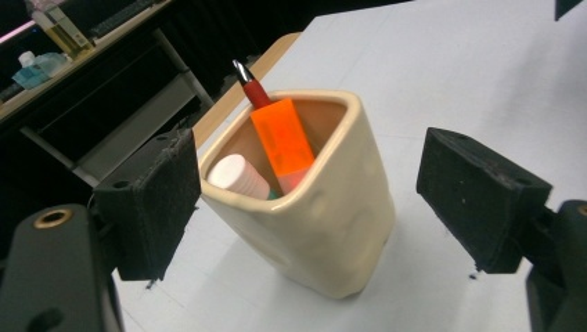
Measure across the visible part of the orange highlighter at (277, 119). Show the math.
Physical span ≈ 2.4 cm
Edges: (256, 128), (296, 113)
Span in pixels = √((296 − 256)² + (128 − 113)²) = 43 px
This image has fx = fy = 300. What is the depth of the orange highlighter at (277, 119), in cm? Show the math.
Depth = focal length × physical span ÷ span in pixels = 300 × 2.4 ÷ 43 = 16.7 cm
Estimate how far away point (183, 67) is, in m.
1.62
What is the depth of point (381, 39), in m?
0.40
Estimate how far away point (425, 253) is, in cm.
19.3
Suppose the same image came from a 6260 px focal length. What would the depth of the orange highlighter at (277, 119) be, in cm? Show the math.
Depth = focal length × physical span ÷ span in pixels = 6260 × 2.4 ÷ 43 = 349.4 cm
